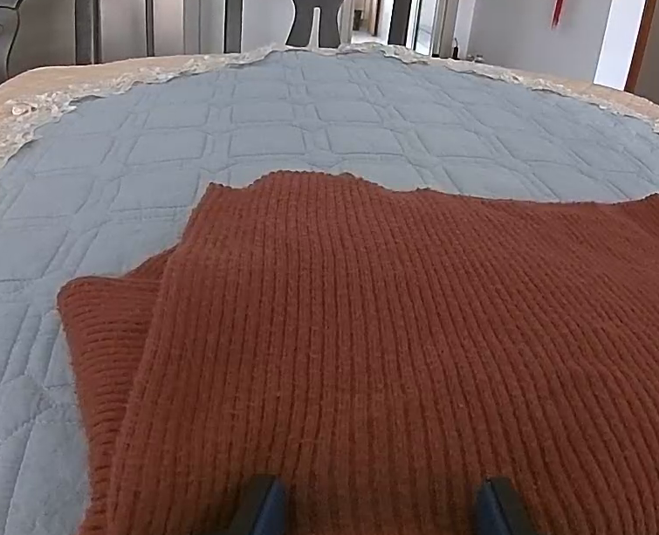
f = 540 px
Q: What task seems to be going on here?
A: Folding clothes
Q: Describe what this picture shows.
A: A rust-brown ribbed knit garment lies on a grey-blue quilted cover with a lace edge, with the tips of a gripper at the bottom of the view and a room in the background.
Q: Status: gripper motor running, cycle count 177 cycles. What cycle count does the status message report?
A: The status message reports 177 cycles.
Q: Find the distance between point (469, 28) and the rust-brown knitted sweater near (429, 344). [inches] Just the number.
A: 148.9
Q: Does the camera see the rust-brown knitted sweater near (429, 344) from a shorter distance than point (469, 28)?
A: yes
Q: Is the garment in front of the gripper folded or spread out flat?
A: The garment looks folded, with one layer lying over another.
